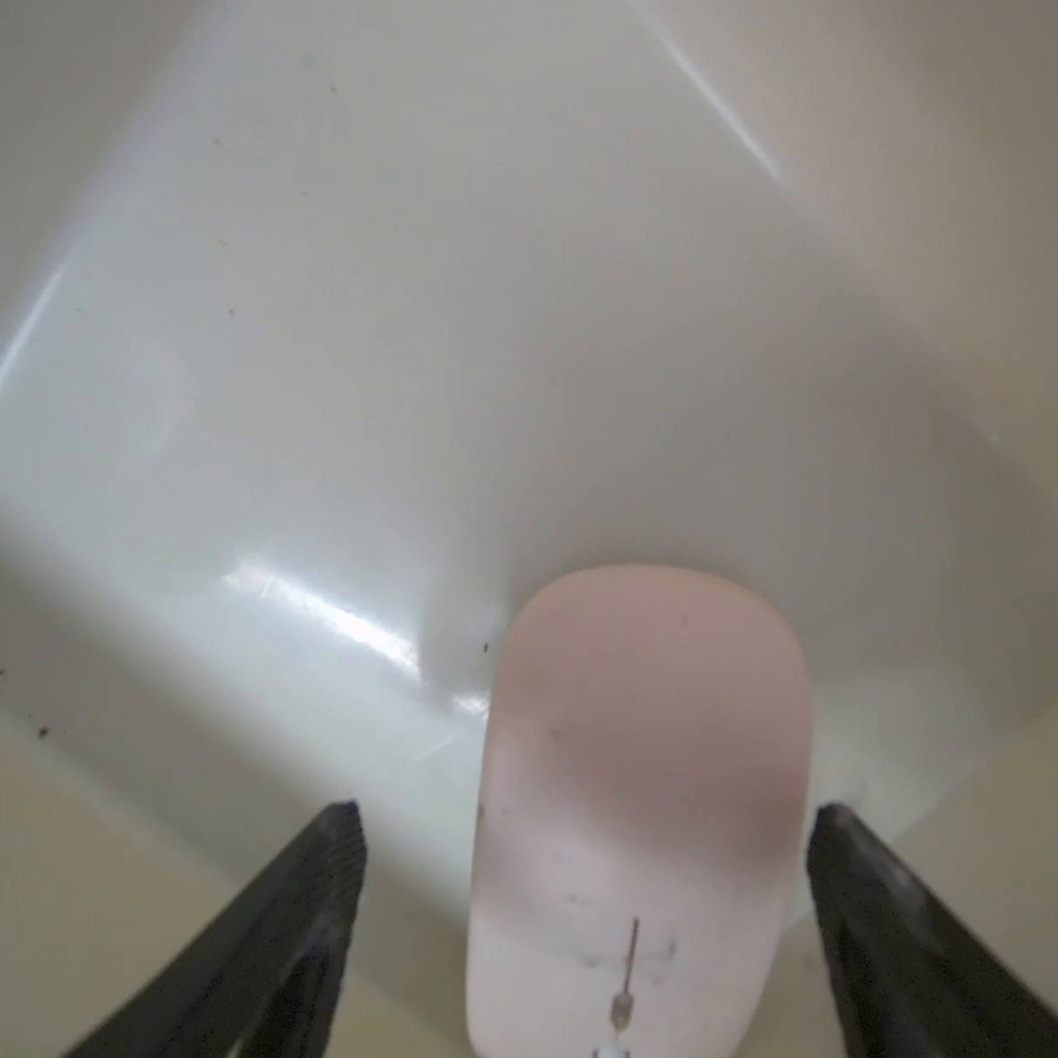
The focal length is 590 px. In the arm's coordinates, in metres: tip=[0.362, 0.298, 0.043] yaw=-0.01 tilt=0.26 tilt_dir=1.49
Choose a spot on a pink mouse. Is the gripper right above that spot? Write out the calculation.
Pink mouse: at (642, 780)
Where the gripper would land: (587, 844)
Error right in the picture ≈ 0.009 m
Error up in the picture ≈ 0.008 m
Picture right, in the arm's axes = (cos(yaw), sin(yaw)) = (cos(-0.01), sin(-0.01)) = (1.000, -0.010)
Picture up, in the arm's axes = (-sin(yaw), cos(yaw)) = (0.010, 1.000)
Move = error right × picture right + error up × picture up = 0.009 × (1.000, -0.010) + 0.008 × (0.010, 1.000) = (0.009, 0.008) m
Goal = tip + move = (0.362, 0.298) + (0.009, 0.008) = (0.371, 0.306) m
Length of the move = √(0.009² + 0.008²) = 0.012 m
Lined up (within 0.02 m)? 0.012 < 0.02, so yes
